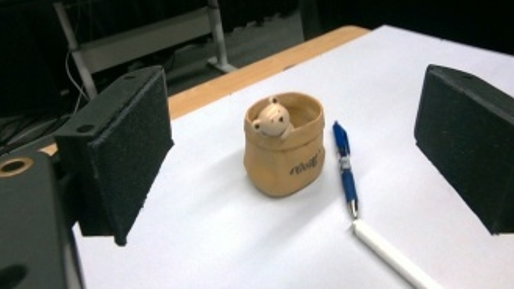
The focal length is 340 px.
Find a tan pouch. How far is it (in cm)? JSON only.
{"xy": [283, 160], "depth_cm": 31.7}
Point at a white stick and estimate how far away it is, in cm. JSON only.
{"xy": [371, 238], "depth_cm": 28.3}
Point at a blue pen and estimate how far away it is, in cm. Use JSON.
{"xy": [339, 133], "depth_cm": 40.7}
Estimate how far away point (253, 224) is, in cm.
31.7
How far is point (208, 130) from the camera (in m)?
0.451
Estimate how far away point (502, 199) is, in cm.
7.7
